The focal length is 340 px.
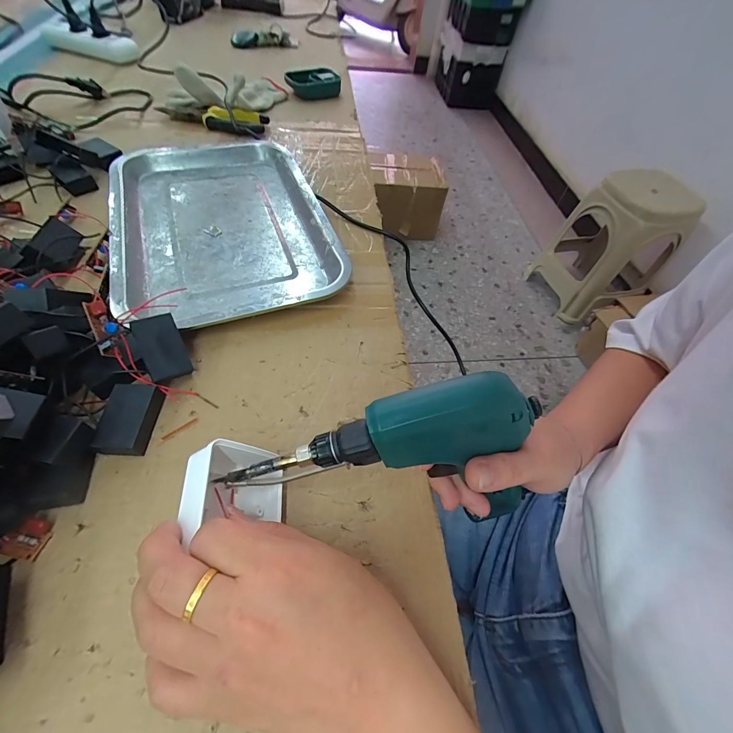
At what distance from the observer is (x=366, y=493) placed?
0.781 feet

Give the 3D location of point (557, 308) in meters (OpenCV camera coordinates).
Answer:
(0.883, -0.269, 1.589)

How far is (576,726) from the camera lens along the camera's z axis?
25.2 cm

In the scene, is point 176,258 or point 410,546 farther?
point 176,258

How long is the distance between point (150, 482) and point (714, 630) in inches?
12.41

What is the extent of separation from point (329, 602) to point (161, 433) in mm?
177

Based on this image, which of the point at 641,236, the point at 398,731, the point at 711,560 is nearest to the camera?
the point at 398,731

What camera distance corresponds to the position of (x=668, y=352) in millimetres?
287

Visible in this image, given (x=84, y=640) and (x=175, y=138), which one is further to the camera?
(x=175, y=138)

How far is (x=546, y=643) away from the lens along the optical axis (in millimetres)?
270

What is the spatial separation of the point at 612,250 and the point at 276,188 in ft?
4.311

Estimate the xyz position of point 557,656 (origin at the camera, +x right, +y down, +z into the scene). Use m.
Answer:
(0.147, 0.223, 0.264)

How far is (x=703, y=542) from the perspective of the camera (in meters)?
0.169

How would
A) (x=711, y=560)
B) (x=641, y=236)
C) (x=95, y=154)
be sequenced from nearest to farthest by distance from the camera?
(x=711, y=560) → (x=95, y=154) → (x=641, y=236)

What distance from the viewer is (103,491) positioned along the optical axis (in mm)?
225

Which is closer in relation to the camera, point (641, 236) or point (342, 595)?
point (342, 595)

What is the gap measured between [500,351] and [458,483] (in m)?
1.235

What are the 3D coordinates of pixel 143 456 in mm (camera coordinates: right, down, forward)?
(-155, 62, 240)

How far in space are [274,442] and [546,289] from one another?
68.68 inches

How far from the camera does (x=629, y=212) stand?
3.843ft

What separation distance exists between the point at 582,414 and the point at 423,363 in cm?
102.2

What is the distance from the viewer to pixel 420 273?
160.9 cm

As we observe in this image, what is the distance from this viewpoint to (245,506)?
0.224m
